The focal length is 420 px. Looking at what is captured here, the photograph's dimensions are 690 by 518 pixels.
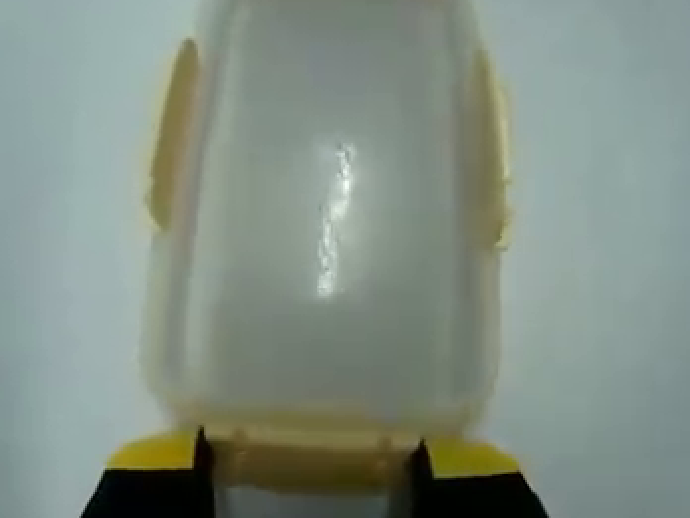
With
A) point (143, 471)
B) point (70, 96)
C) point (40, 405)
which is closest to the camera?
point (143, 471)

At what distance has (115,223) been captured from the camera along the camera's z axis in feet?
0.456

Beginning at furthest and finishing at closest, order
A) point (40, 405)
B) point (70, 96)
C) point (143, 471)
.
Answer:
point (70, 96), point (40, 405), point (143, 471)

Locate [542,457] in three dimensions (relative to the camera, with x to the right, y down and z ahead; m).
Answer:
(0.072, 0.071, 0.128)

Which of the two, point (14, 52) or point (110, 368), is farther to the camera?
point (14, 52)

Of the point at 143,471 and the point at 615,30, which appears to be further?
the point at 615,30

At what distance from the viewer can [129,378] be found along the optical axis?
0.130 meters

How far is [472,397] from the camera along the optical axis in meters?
0.129

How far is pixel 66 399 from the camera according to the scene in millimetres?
128

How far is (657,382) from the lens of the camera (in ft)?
0.433

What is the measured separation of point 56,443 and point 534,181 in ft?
0.685

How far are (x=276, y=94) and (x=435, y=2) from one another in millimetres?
81

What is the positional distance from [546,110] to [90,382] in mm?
204

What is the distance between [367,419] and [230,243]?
2.83 inches

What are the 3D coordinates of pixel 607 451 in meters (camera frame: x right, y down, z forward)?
(0.103, 0.075, 0.128)

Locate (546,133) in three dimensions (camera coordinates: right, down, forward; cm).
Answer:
(8.0, -4.8, 14.7)

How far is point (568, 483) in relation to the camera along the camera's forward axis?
12.6 centimetres

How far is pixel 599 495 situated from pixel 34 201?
0.850 feet

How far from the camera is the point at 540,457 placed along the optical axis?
0.419 feet

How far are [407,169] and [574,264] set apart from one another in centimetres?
7.1

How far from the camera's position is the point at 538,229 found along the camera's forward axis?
0.141 meters

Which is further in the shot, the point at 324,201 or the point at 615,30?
the point at 615,30

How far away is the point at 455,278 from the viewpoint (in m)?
0.133
